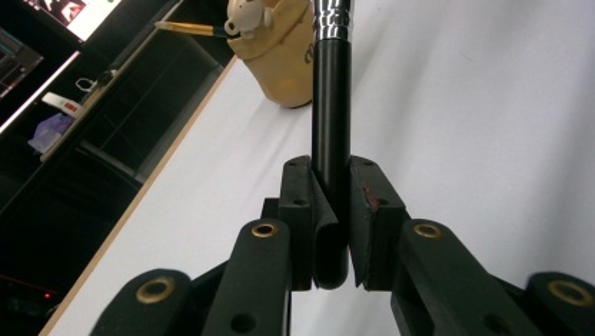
Input: Pick the nearer of the spot at pixel column 468, row 168 and the spot at pixel column 356, row 150.
Output: The spot at pixel column 468, row 168
Input: Where along the depth axis is the spot at pixel column 236, row 165, counting from the camera? No need to be exact.
Output: 0.30 m
Input: Need depth of the spot at pixel column 399, row 32 from the camera. No need to be exact.
Output: 0.25 m
Input: Give me the range from the camera to the spot at pixel column 123, row 190. No need to be exact.
Output: 1.55 m
Input: Is the spot at pixel column 292, row 62 farther from the camera than the spot at pixel column 163, row 66? Answer yes or no.
Output: No
Input: Based on this photo, what's the distance between the spot at pixel column 468, row 168 and the spot at pixel column 123, row 190? No need to be exact.
Output: 1.70 m
Input: Straight-line distance, the spot at pixel column 236, row 165 to the spot at pixel column 356, row 150? No need to be exact.
Output: 0.13 m
